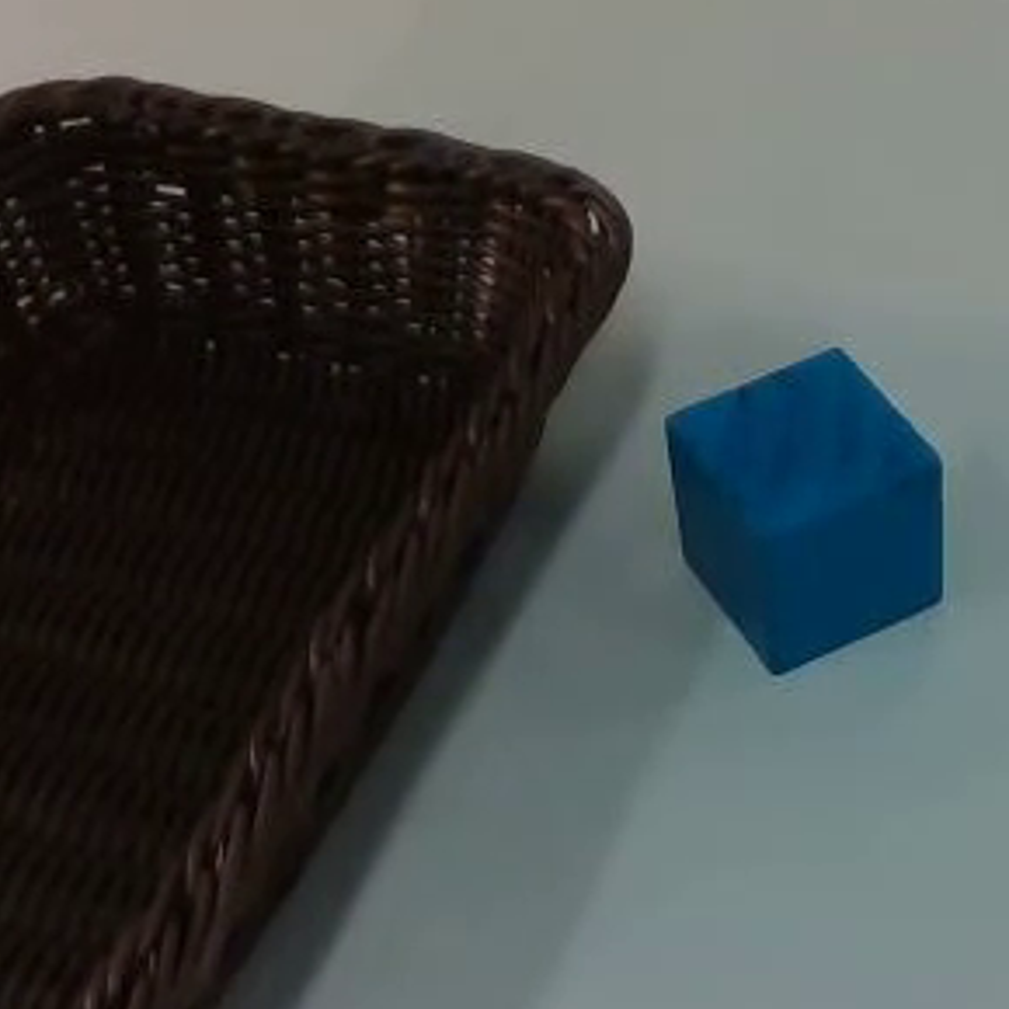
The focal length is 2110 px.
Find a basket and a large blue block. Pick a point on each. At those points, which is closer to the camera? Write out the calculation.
Basket: pixel (109, 467), depth ≈ 55.2 cm
Large blue block: pixel (805, 478), depth ≈ 48.3 cm
Comparison: 48.3 < 55.2
Closer to the camera: large blue block
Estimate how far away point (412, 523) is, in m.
0.45
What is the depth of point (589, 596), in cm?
53.0
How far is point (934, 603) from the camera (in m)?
0.52
